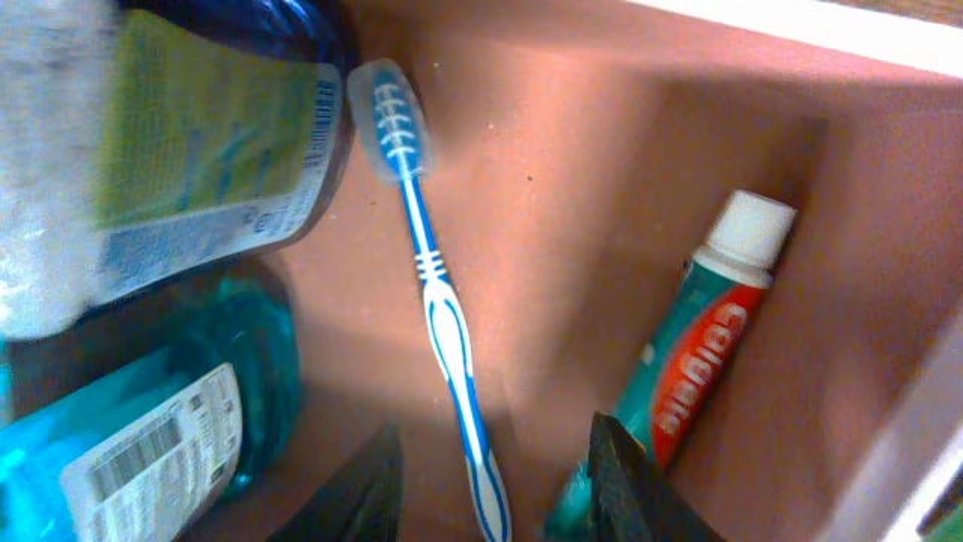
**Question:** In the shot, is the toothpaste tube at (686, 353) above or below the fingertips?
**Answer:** The toothpaste tube at (686, 353) appears above the fingertips in the shot.

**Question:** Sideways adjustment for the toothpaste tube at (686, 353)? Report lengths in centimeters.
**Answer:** 6.2 centimeters right, approximately.

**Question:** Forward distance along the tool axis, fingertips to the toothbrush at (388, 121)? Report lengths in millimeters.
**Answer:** Close to 78 millimeters.

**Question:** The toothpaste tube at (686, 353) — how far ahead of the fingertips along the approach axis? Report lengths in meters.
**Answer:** Estimated 0.051 meters.

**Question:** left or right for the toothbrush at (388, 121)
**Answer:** The toothbrush at (388, 121)? left.

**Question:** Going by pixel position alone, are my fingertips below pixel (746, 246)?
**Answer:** Yes.

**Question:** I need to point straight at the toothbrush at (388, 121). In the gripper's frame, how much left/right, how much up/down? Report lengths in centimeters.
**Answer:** The gripper should go 2.7 centimeters left and 5.1 centimeters up.

